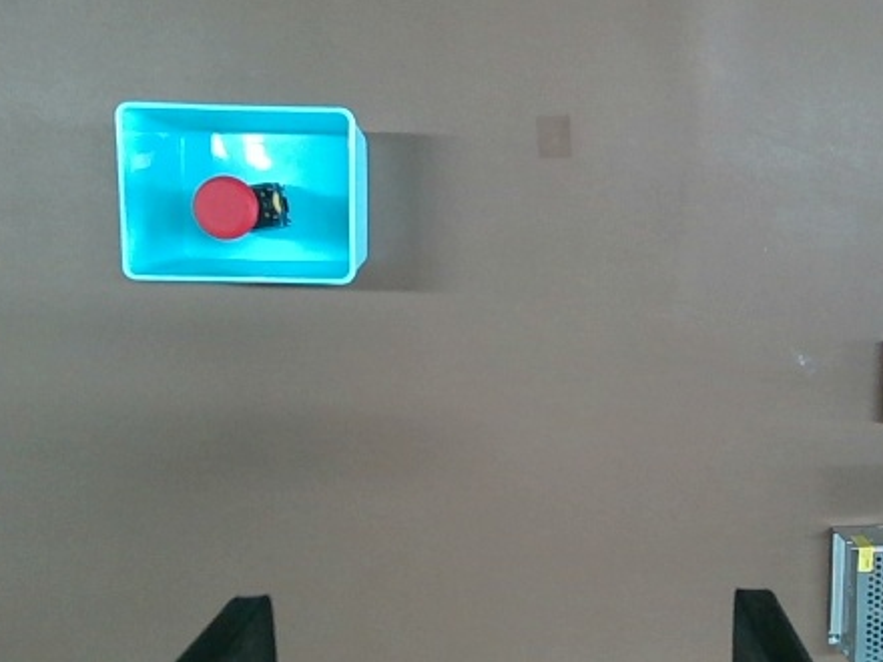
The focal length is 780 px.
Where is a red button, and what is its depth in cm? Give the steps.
Location: (223, 199)
Endpoints: (208, 180), (243, 234)
Size in pixels = √((243 - 208)² + (234 - 180)²) = 64 px
True size ≈ 3.8 cm
Depth = focal length × true size / size in pixels = 780 × 3.8 / 64 = 46.3 cm
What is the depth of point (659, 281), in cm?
57.0
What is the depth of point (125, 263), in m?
0.481
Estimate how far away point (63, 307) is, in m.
0.554
